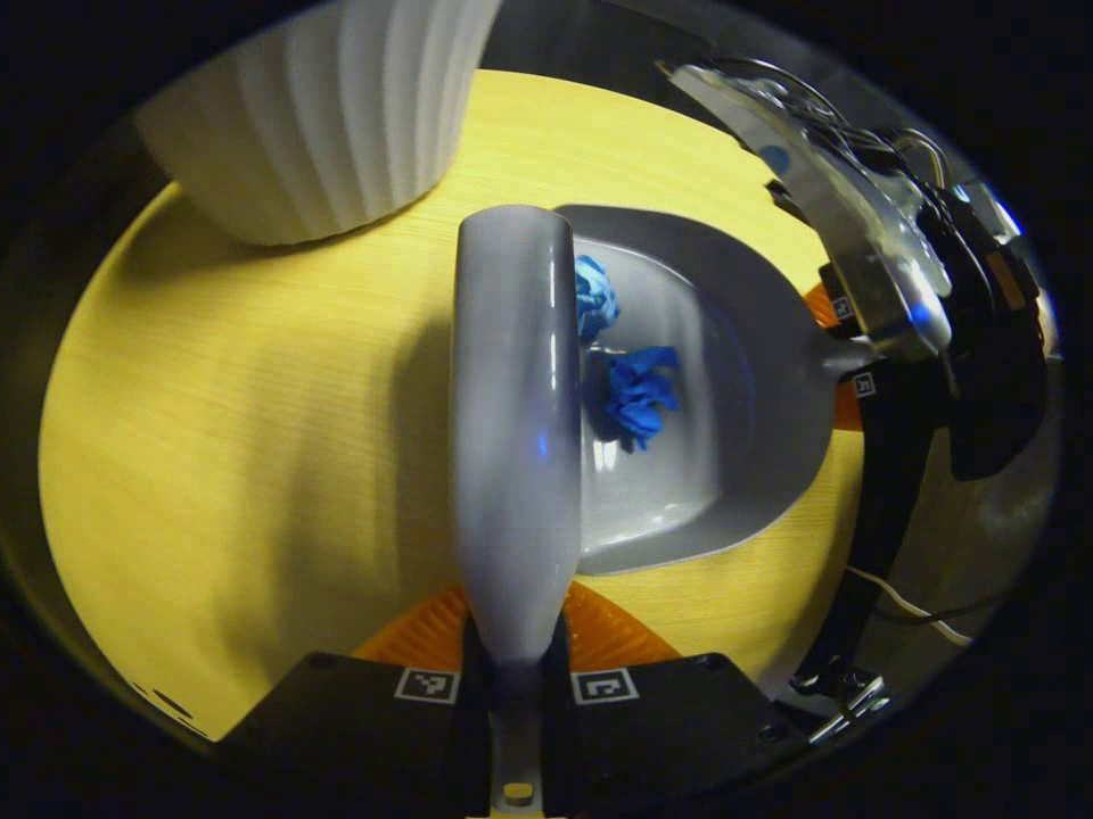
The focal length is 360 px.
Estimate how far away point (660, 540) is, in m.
0.162
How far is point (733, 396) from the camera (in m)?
0.196
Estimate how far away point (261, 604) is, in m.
0.141
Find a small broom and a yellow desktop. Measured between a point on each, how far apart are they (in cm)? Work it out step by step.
Small broom: at (516, 410), depth ≈ 8.8 cm
Yellow desktop: at (245, 456), depth ≈ 15.7 cm
Difference across the image ≈ 15.0 cm
Depth difference = 15.7 − 8.8 = 6.9 cm
Distance = √(difference across the image² + depth difference²) = √(15.0² + 6.9²) = 16.5 cm
